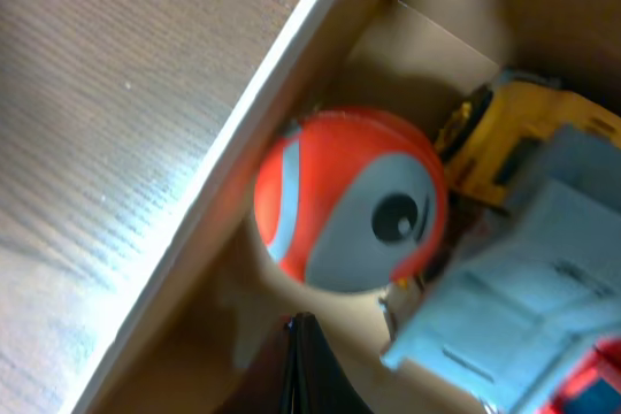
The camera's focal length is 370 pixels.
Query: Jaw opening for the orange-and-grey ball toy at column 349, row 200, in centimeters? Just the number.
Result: 5.3
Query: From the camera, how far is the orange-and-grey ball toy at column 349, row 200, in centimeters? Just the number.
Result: 9.5
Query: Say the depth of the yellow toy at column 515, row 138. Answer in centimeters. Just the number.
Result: 11.0
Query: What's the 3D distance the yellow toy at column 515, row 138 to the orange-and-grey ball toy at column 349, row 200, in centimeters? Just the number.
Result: 5.7
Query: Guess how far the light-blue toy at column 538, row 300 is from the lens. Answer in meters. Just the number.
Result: 0.097
